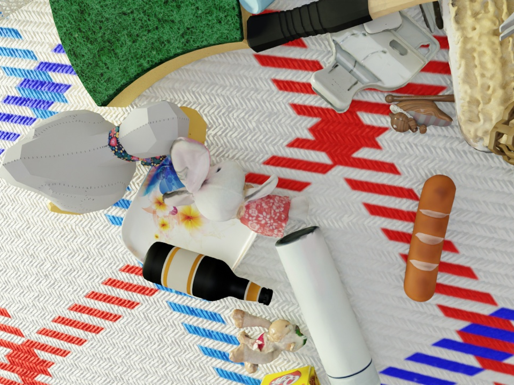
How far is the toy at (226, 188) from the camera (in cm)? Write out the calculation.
Edges: (172, 164), (307, 213)
True span ≈ 18.6 cm
Apparent span = √((307 − 172)² + (213 − 164)²) = 144 px
Focal length ≈ 490 px
Distance from the camera = focal length × true span ÷ apparent span = 490 × 18.6 ÷ 144 = 63.3 cm
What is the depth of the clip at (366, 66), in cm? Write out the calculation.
Edges: (312, 88), (433, 36)
True span ≈ 16.3 cm
Apparent span = √((433 − 312)² + (88 − 36)²) = 132 px
Distance from the camera = focal length × true span ÷ apparent span = 490 × 16.3 ÷ 132 = 60.5 cm
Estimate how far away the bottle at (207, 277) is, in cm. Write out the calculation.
Edges: (145, 259), (272, 298)
True span ≈ 18.5 cm
Apparent span = √((272 − 145)² + (298 − 259)²) = 133 px
Distance from the camera = focal length × true span ÷ apparent span = 490 × 18.5 ÷ 133 = 68.2 cm
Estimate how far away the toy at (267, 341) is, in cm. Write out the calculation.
Edges: (237, 339), (306, 339)
True span ≈ 9.6 cm
Apparent span = 306 − 237 = 69 px
Distance from the camera = focal length × true span ÷ apparent span = 490 × 9.6 ÷ 69 = 68.2 cm
